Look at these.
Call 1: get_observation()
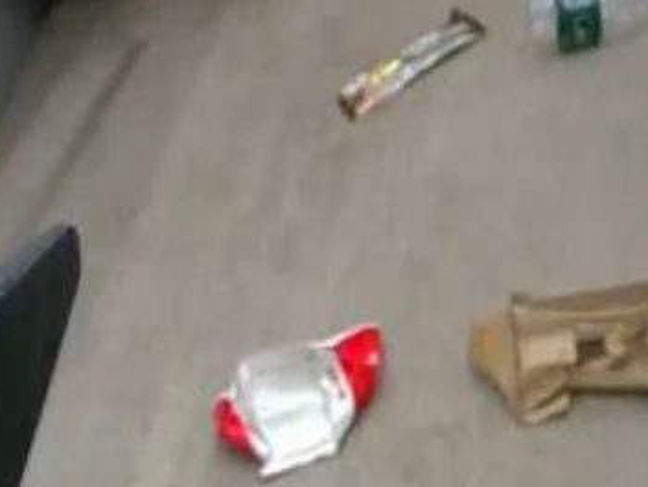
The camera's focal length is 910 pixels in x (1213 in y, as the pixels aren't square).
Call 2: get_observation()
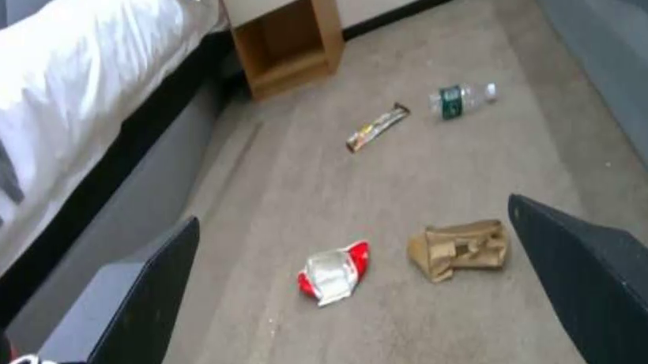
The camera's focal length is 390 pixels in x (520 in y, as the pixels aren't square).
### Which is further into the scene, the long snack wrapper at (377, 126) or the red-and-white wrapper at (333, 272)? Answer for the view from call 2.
The long snack wrapper

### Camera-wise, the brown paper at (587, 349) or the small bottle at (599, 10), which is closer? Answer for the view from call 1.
The brown paper

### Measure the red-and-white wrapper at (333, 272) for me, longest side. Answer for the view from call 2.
Approx. 0.15 meters

